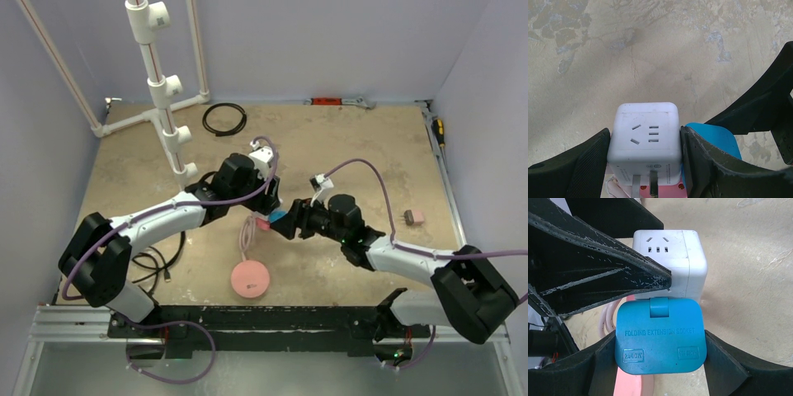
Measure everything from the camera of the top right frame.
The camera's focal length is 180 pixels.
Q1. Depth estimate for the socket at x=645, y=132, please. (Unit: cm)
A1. Close to 14.0 cm.

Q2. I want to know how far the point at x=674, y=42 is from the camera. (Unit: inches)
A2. 11.0 in.

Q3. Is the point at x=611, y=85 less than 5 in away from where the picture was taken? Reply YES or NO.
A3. NO

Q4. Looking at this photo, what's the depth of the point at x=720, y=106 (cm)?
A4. About 29.3 cm from the camera.

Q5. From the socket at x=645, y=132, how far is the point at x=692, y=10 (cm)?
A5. It comes to 23.7 cm.

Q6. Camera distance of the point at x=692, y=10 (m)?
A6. Depth: 0.290 m.

